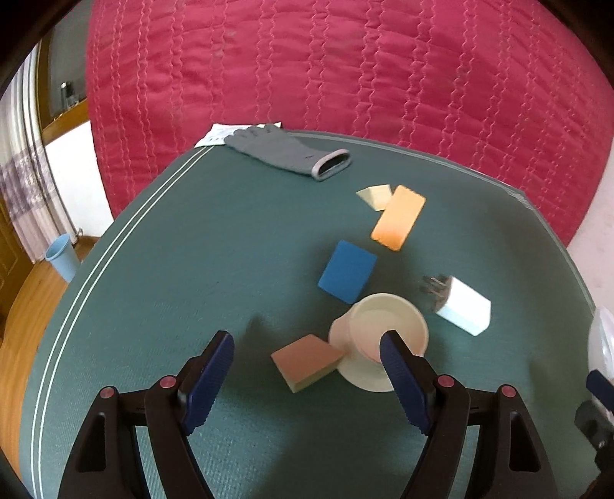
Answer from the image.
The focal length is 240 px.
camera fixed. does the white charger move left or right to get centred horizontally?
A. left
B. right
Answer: A. left
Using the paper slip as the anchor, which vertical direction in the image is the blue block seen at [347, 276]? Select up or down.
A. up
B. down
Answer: B. down
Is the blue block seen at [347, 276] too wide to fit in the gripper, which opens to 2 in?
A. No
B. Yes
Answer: A. No
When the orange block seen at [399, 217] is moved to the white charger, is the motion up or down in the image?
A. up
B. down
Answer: B. down
